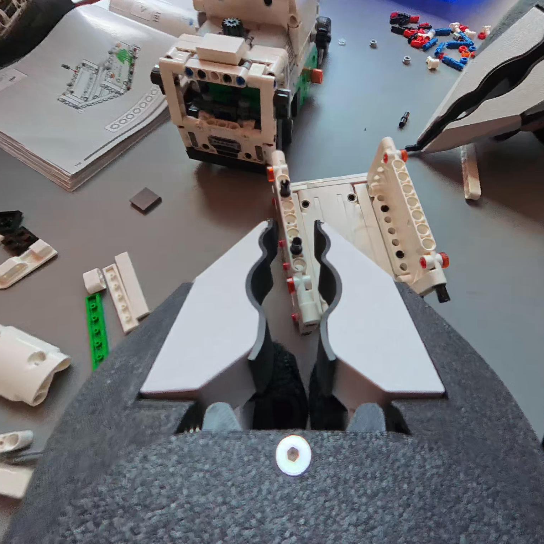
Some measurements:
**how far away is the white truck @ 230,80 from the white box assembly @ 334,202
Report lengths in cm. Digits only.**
9.5

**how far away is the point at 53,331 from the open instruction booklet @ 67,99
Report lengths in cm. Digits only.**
21.7

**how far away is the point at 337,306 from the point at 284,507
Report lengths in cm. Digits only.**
5.0

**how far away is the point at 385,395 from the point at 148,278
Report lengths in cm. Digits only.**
16.7

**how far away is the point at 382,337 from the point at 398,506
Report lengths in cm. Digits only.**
3.7

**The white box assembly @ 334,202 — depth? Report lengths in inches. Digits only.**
7.0

